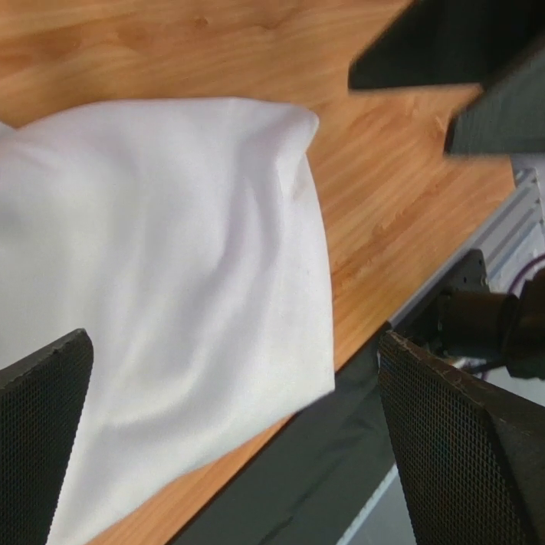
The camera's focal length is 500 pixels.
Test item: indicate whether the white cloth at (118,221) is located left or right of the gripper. left
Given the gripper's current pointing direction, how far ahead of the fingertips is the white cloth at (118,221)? approx. 8.5 cm
